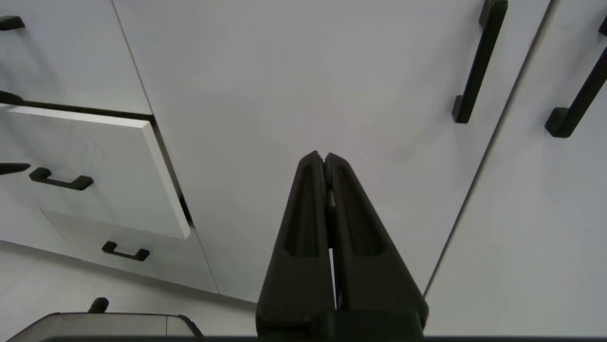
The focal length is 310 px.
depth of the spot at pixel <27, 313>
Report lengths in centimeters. Approx. 72.1 centimeters.
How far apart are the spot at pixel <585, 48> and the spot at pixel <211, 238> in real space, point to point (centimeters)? Approx. 50.8 centimeters.
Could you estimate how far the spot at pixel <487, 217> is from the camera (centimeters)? Approx. 36.1 centimeters.
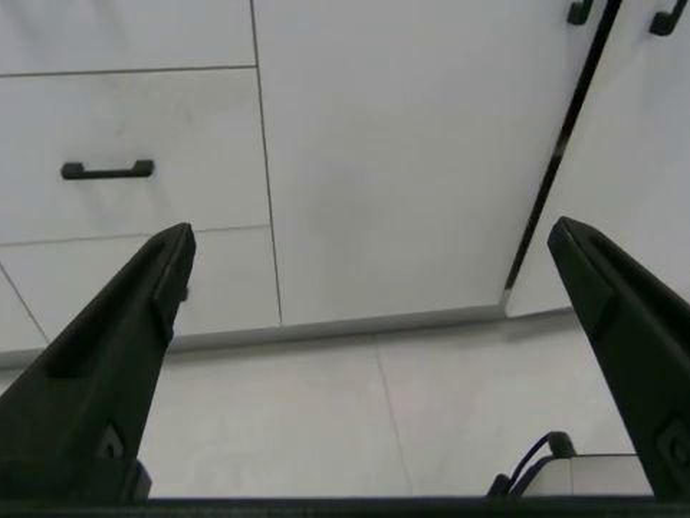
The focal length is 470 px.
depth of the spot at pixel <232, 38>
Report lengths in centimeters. Approx. 47.9 centimeters.
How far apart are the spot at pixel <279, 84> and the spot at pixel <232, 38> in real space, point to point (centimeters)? Approx. 6.5 centimeters.
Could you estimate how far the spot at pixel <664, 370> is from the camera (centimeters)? Approx. 8.5 centimeters.
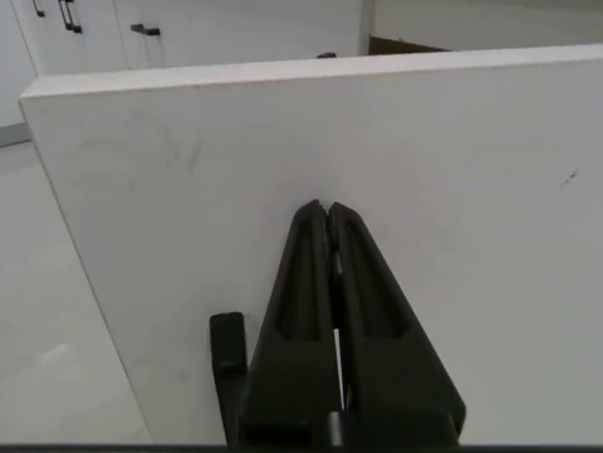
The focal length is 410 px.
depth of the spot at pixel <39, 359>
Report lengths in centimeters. Approx. 88.7 centimeters.
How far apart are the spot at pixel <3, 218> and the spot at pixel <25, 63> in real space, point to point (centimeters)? Approx. 72.2 centimeters.
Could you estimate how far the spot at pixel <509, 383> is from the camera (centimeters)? Approx. 17.9 centimeters.
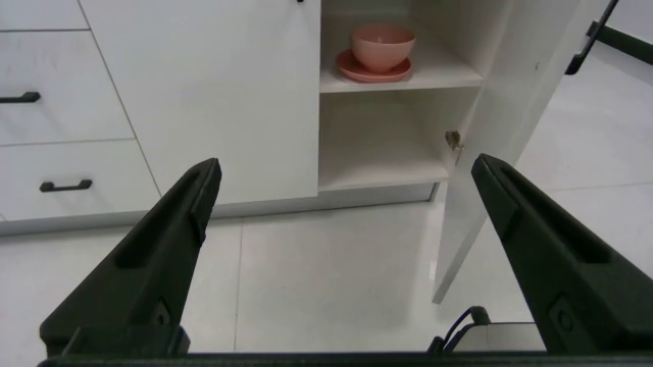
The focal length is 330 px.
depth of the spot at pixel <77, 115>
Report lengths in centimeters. Approx. 62.9 centimeters.
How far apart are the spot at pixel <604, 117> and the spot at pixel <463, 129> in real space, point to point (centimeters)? Approx. 102.9 centimeters.
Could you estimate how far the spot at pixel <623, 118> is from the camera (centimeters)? Approx. 139.2 centimeters.
